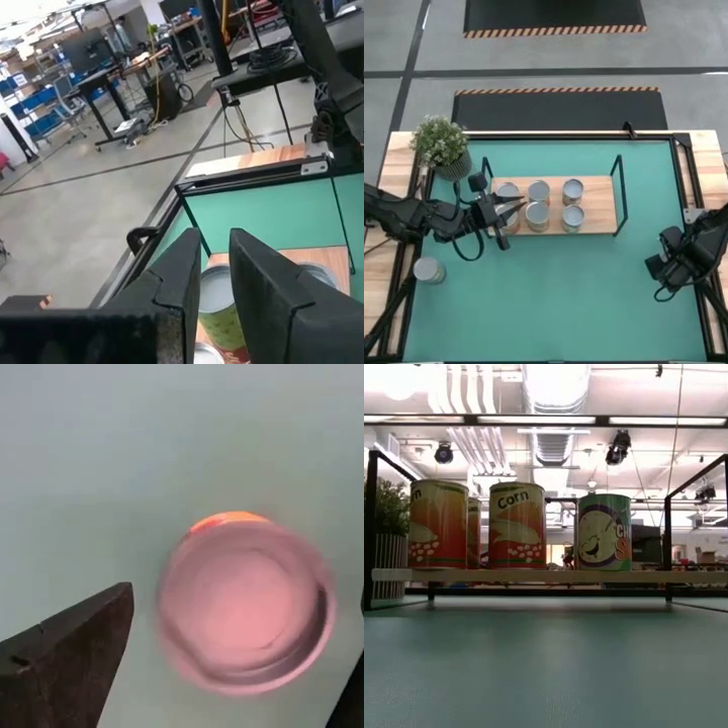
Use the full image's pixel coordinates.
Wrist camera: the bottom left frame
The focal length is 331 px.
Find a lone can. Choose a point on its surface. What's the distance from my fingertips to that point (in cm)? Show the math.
Where the fingertips would meet: at (257, 602), depth ≈ 10.9 cm
Lone can: at (246, 602), depth ≈ 12.9 cm
Forward = object depth − fingertip depth = 12.9 − 10.9 = 2.0 cm
Right of the fingertips ≈ -0.3 cm
Down from the fingertips ≈ 0.3 cm
Total distance = √(forward² + right² + down²) = √(2.0² + (-0.3)² + 0.3²) = 2.0 cm
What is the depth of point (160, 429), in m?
0.13
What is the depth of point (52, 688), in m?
0.06
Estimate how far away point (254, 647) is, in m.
0.13
